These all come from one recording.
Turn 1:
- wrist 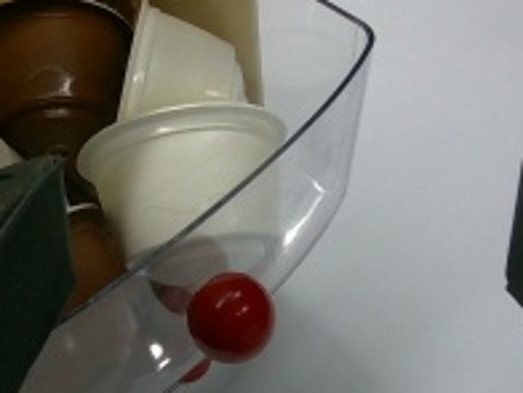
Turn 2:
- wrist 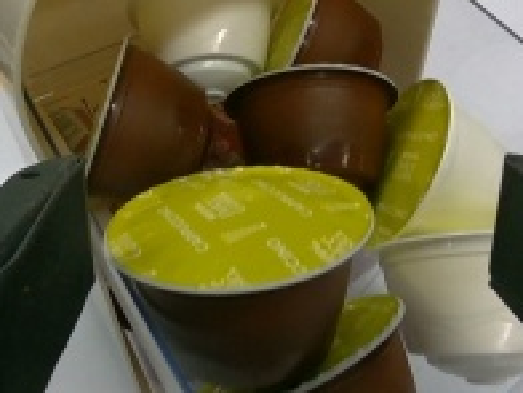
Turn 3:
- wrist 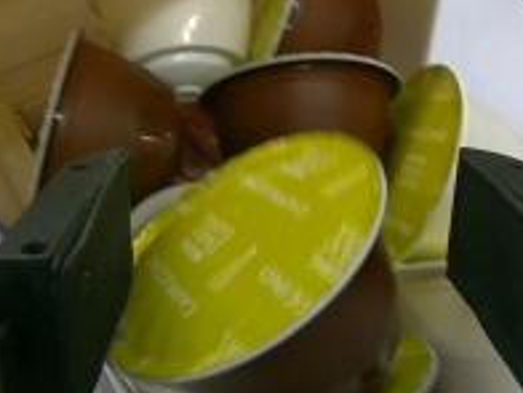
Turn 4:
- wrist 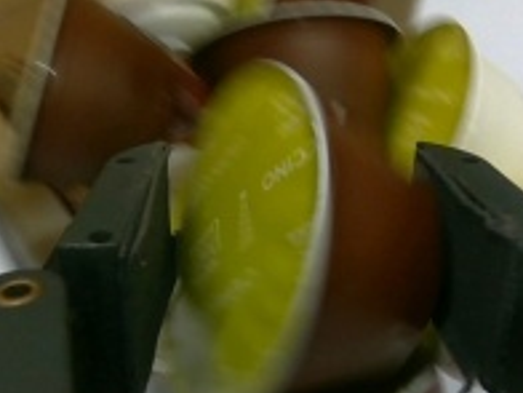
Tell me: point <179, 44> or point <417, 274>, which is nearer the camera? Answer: Point <417, 274>.
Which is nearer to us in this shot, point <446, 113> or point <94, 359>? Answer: Point <94, 359>.
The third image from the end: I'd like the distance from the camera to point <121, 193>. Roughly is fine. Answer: 15 cm.
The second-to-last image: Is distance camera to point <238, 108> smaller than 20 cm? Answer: Yes.
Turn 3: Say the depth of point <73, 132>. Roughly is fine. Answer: 12 cm.
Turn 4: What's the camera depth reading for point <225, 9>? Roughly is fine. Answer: 15 cm.
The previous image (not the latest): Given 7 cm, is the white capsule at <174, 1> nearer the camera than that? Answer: No.
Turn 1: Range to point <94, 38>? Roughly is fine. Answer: 16 cm.
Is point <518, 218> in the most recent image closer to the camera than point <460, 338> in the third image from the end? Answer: Yes.
